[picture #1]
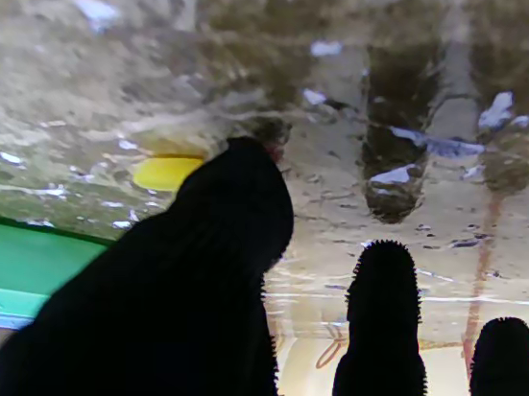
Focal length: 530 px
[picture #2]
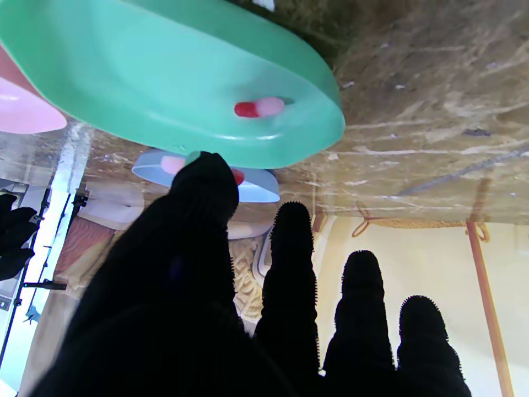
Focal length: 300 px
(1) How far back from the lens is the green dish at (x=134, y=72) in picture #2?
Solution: around 0.153 metres
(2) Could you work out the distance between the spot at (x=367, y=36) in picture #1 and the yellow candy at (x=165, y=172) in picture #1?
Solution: around 0.067 metres
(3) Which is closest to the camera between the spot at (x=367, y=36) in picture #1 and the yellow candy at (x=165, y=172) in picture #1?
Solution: the spot at (x=367, y=36) in picture #1
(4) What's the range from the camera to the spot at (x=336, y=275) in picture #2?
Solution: around 0.489 metres
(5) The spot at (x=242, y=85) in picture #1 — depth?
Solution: around 0.091 metres
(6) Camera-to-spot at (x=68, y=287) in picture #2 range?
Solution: around 0.873 metres
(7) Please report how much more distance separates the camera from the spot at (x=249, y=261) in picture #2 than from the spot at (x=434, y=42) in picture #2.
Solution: around 0.508 metres
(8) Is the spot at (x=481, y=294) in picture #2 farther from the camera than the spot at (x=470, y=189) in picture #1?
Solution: yes
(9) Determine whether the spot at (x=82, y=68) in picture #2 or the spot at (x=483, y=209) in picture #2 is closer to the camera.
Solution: the spot at (x=82, y=68) in picture #2
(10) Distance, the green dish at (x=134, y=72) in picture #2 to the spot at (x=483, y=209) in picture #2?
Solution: around 0.380 metres
